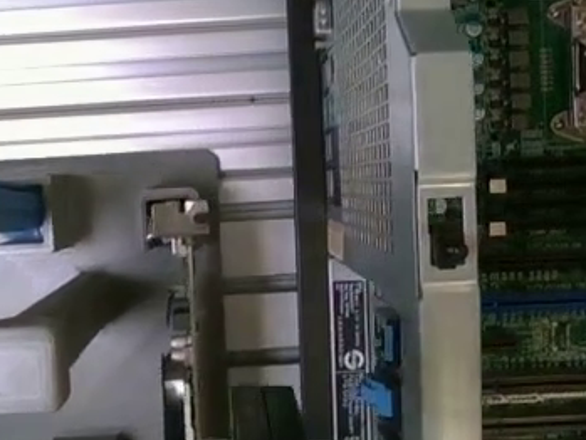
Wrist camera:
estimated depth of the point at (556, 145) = 348 mm
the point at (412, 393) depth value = 198 mm
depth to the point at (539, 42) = 345 mm
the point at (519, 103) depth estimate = 341 mm
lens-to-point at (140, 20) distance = 344 mm
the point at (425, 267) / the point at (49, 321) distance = 120 mm
